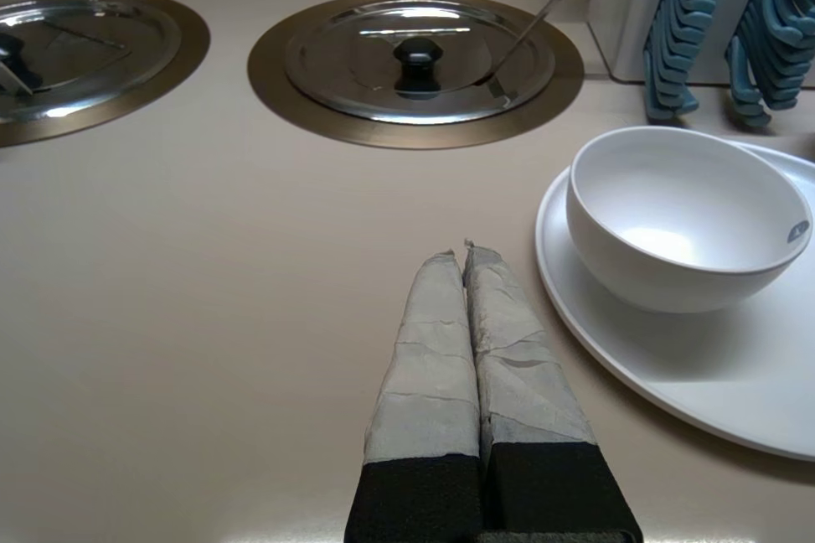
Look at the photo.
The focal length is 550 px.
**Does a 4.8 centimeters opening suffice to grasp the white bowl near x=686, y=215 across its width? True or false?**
False.

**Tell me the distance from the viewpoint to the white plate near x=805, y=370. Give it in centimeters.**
28.5

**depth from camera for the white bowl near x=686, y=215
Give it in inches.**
12.7

